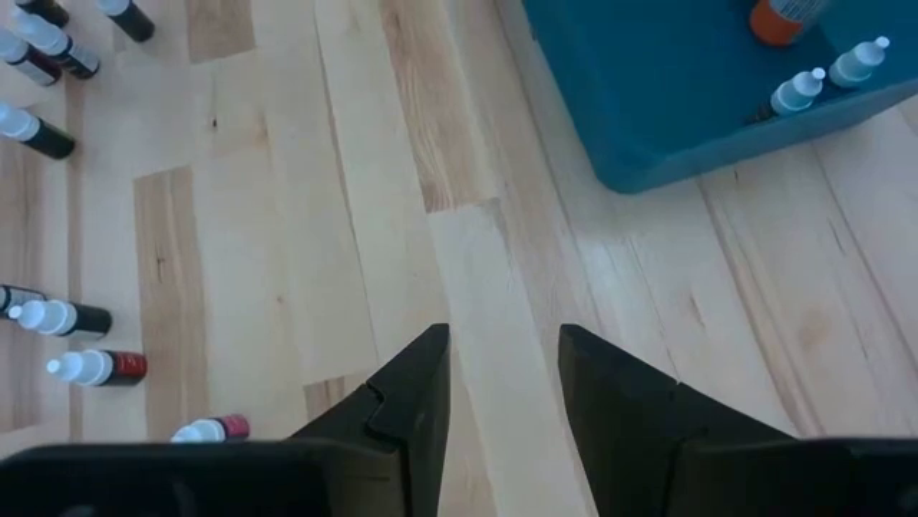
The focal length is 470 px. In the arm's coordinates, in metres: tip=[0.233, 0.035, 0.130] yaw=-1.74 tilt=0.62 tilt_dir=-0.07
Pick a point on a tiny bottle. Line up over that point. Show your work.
Tiny bottle: at (59, 318)
Where the gripper would land: (498, 365)
Offset right in the image ≈ -0.226 m
Offset up in the image ≈ 0.021 m
Image right, in the arm's axes = (cos(yaw), sin(yaw)) = (cos(-1.74), sin(-1.74)) = (-0.168, -0.986)
Image up, in the arm's axes = (-sin(yaw), cos(yaw)) = (0.986, -0.168)
Move = offset right × image right + offset up × image up = -0.226 × (-0.168, -0.986) + 0.021 × (0.986, -0.168) = (0.059, 0.219) m
New position = tip + move = (0.233, 0.035) + (0.059, 0.219) = (0.292, 0.254) m
Length of the move = √(0.059² + 0.219²) = 0.227 m
Already lined up (within 0.02 m)? 0.227 ≥ 0.02, so no
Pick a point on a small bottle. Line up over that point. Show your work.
Small bottle: at (91, 366)
Where the gripper would land: (498, 365)
Offset right in the image ≈ -0.202 m
Offset up in the image ≈ -0.003 m
Image right, in the arm's axes = (cos(yaw), sin(yaw)) = (cos(-1.74), sin(-1.74)) = (-0.168, -0.986)
Image up, in the arm's axes = (-sin(yaw), cos(yaw)) = (0.986, -0.168)
Move = offset right × image right + offset up × image up = -0.202 × (-0.168, -0.986) + (-0.003) × (0.986, -0.168) = (0.031, 0.200) m
New position = tip + move = (0.233, 0.035) + (0.031, 0.200) = (0.264, 0.235) m
Length of the move = √(0.031² + 0.200²) = 0.202 m
Already lined up (within 0.02 m)? 0.202 ≥ 0.02, so no
